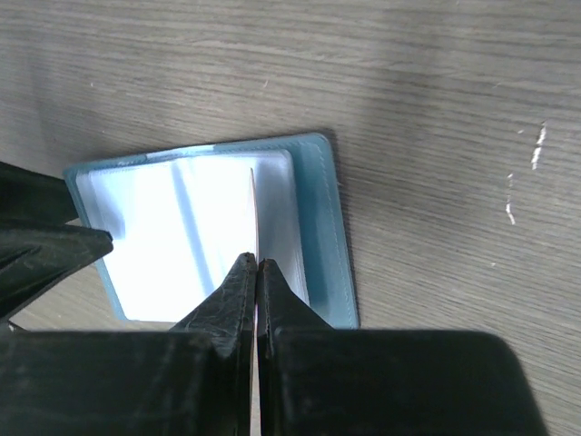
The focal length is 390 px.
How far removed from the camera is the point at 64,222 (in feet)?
0.762

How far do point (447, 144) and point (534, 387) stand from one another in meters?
0.115

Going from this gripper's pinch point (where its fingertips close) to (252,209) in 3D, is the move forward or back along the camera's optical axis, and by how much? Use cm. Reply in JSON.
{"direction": "forward", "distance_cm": 3.9}

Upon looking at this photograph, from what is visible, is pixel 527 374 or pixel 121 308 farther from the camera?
pixel 121 308

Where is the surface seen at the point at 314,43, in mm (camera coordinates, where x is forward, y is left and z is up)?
(156, -9, 69)

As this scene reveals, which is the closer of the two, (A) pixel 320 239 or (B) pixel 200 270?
(A) pixel 320 239

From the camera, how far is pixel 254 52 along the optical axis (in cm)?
16.7

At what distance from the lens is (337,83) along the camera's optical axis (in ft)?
0.521

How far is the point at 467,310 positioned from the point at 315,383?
163mm

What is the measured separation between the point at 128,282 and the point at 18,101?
5.36 inches

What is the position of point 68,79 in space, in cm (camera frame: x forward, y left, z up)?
(21.5, 12.7, 7.9)

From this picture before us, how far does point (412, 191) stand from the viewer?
164mm

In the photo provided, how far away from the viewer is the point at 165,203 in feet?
0.678

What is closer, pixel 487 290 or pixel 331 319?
pixel 487 290

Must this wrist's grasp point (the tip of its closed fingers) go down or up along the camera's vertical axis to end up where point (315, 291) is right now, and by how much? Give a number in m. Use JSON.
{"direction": "down", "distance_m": 0.019}

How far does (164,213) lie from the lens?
0.688 feet

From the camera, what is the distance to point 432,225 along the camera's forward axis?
16.6cm

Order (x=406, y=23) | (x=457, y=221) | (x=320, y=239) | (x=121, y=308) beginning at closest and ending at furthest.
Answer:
(x=406, y=23)
(x=457, y=221)
(x=320, y=239)
(x=121, y=308)

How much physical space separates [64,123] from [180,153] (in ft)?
0.292

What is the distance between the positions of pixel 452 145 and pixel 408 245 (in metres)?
0.046

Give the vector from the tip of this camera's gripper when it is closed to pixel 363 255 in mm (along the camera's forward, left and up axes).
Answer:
(35, -46, 0)

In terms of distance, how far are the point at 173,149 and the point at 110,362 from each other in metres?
0.182

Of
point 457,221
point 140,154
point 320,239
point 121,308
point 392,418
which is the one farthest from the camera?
point 121,308

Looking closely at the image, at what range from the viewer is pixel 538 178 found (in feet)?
0.474

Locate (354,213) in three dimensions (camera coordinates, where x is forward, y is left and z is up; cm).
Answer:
(17.8, -2.8, 0.2)

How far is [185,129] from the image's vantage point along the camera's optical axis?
0.644 feet

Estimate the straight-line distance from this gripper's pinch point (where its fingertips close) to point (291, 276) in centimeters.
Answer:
4.8
